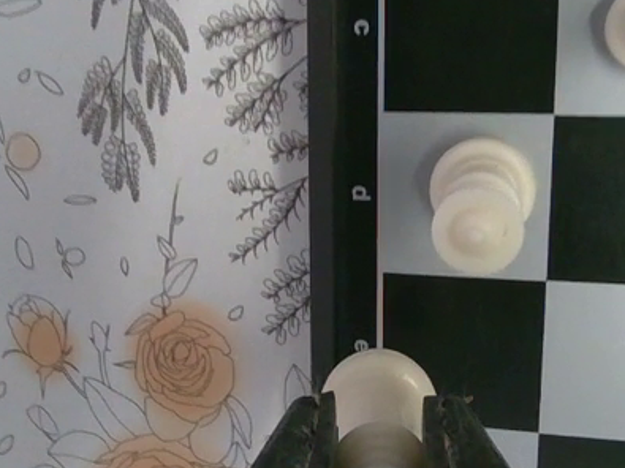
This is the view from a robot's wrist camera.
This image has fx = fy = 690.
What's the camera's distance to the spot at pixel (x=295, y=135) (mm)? 153 mm.
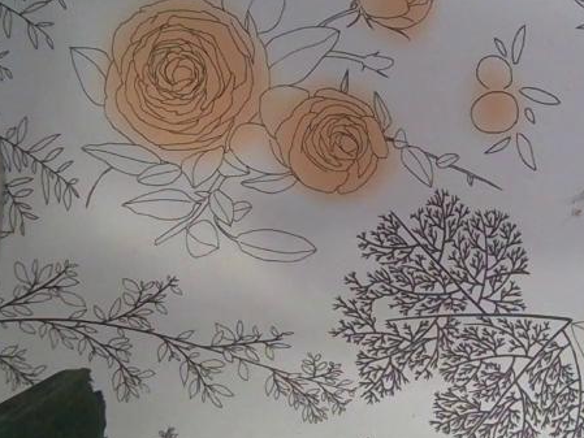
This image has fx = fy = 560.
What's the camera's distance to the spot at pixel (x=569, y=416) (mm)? 146 mm.
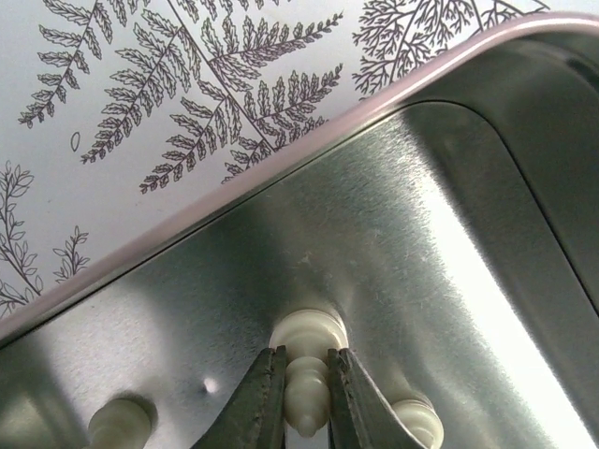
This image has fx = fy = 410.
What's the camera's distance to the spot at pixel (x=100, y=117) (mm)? 108 mm.
